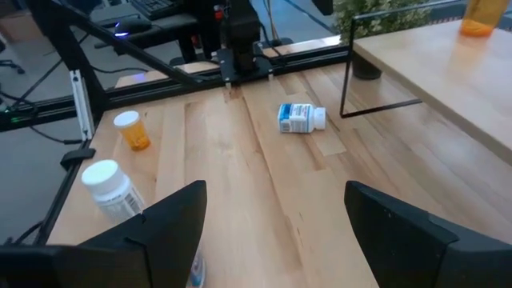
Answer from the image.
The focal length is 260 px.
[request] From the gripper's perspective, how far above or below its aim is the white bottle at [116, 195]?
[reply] down by 116 millimetres
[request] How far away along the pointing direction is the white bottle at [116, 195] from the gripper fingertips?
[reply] ~186 millimetres
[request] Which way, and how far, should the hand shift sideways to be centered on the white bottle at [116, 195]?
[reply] left by 184 millimetres
